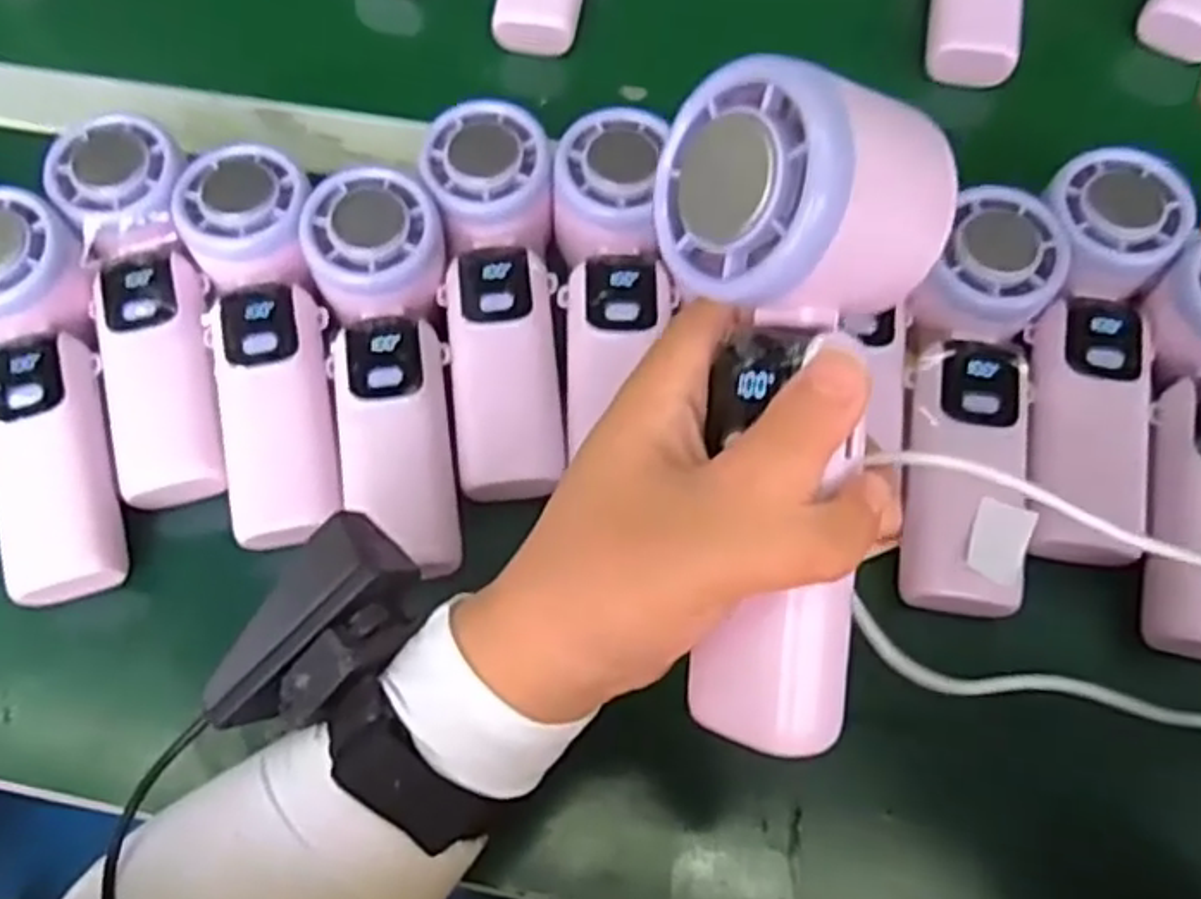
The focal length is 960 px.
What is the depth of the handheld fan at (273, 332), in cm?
39.5
